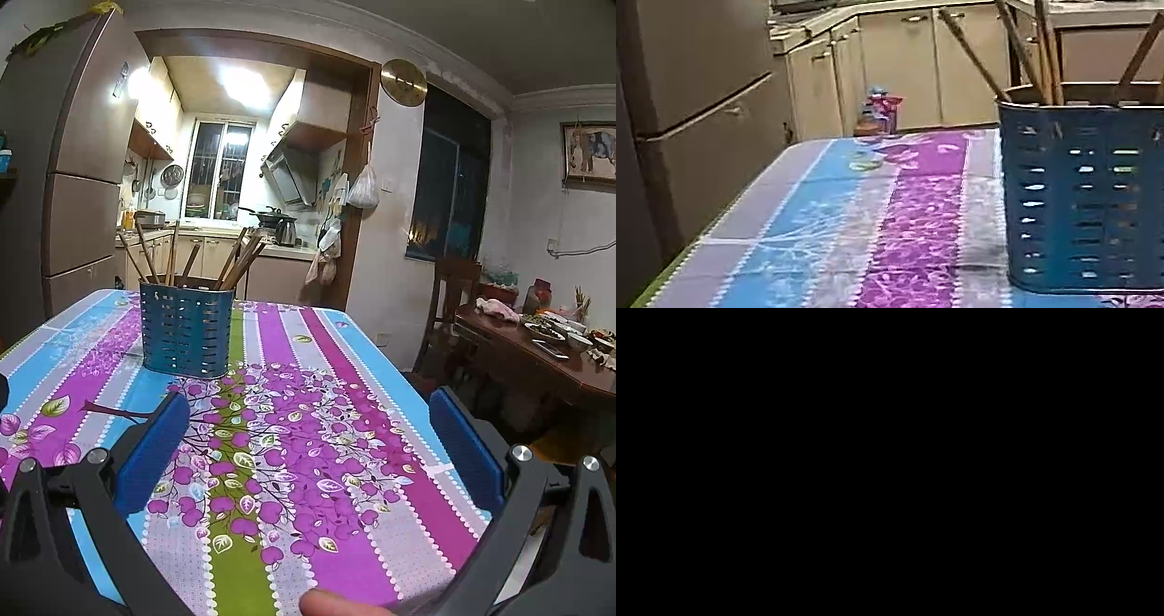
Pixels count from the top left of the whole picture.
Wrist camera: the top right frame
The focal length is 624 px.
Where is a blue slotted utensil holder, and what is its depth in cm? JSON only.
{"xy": [1104, 189], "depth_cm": 41.5}
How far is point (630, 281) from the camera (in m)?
1.021
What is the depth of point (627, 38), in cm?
88.2
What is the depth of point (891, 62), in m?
3.278
